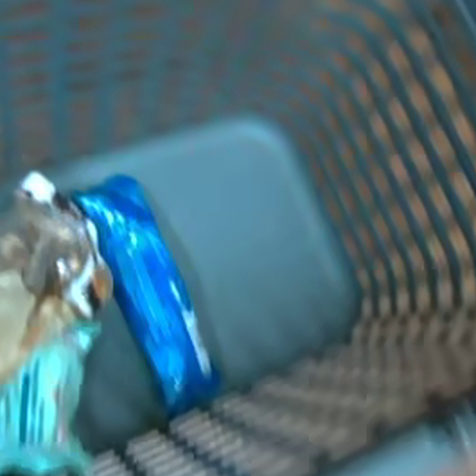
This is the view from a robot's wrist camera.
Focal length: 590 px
Planning a pinch grasp: is the blue packet at (151, 295) narrower than the 2 cm finger gap?
no

how far apart the blue packet at (151, 295) and the pale green packet at (27, 444)
Answer in cm. Tell me briefly.
roughly 14.2 cm

Okay, the pale green packet at (27, 444) versus the grey basket: which one's closer to the camera? Answer in a sentence.
The nearer one is the pale green packet.

